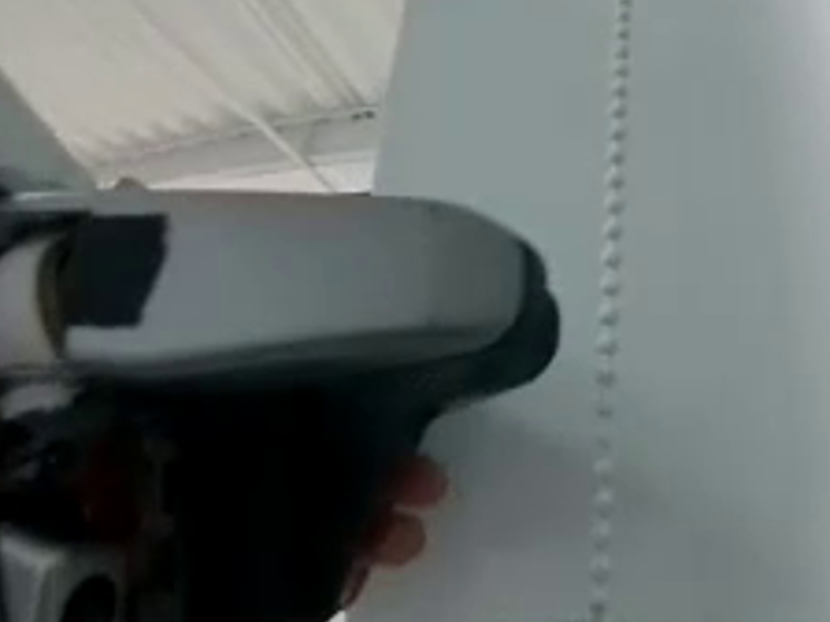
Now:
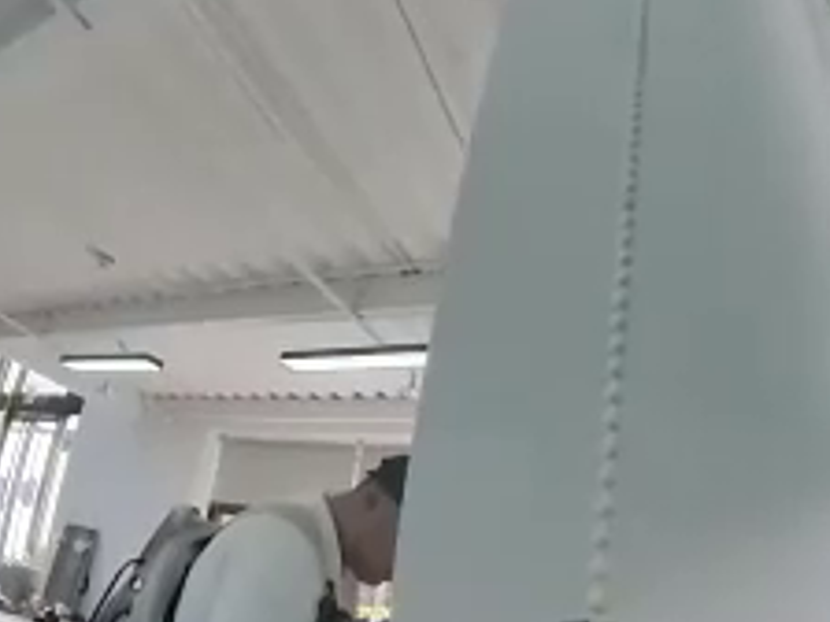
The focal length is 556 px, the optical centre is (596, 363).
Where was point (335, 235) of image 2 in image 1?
[282, 78]
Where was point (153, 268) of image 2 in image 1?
[94, 133]
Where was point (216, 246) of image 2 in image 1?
[159, 101]
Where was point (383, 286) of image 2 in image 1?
[335, 132]
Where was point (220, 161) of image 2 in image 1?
[159, 6]
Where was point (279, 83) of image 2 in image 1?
out of view
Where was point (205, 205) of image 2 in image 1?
[145, 57]
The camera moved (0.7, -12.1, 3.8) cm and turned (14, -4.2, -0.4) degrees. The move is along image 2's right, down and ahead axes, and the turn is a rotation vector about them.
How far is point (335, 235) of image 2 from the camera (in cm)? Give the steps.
Match in image 1: (282, 78)
Lens distortion: too large to triangulate
Depth by eye ≈ 269.1 cm
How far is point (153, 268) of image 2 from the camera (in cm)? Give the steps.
Match in image 1: (94, 133)
Lens distortion: too large to triangulate
Depth by eye ≈ 294.4 cm
